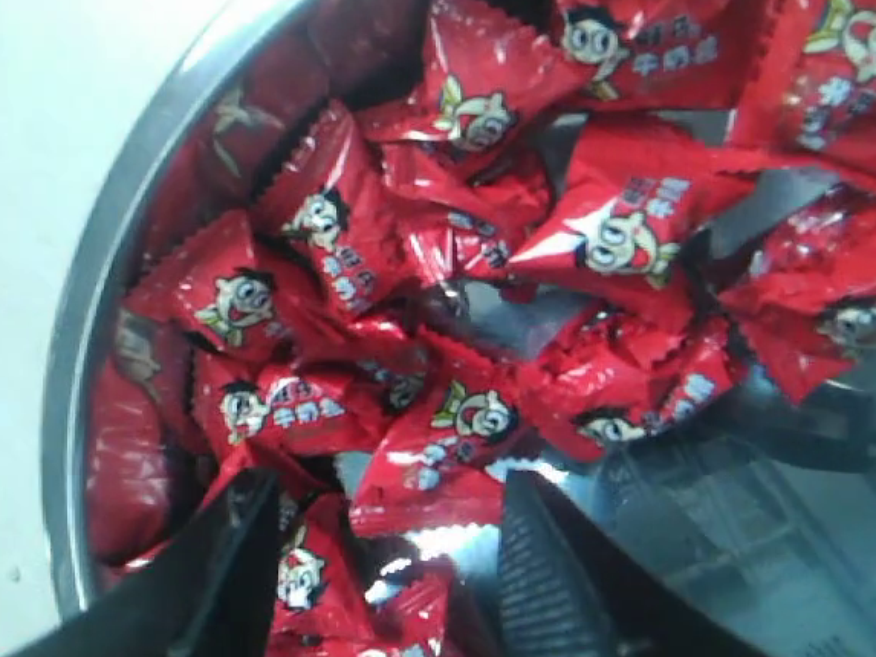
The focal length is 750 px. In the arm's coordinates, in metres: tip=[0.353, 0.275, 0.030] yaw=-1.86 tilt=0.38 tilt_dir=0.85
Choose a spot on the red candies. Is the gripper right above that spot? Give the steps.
Red candies: at (447, 443)
Where the gripper would land: (421, 484)
Error right in the image ≈ 0.003 m
Error up in the image ≈ 0.006 m
Image right, in the arm's axes = (cos(yaw), sin(yaw)) = (cos(-1.86), sin(-1.86)) = (-0.285, -0.958)
Image up, in the arm's axes = (-sin(yaw), cos(yaw)) = (0.958, -0.285)
Move = error right × image right + error up × image up = 0.003 × (-0.285, -0.958) + 0.006 × (0.958, -0.285) = (0.005, -0.005) m
Target = tip + move = (0.353, 0.275) + (0.005, -0.005) = (0.358, 0.270) m
Length of the move = √(0.005² + (-0.005)²) = 0.007 m
Lined up (within 0.02 m)? 0.007 < 0.02, so yes
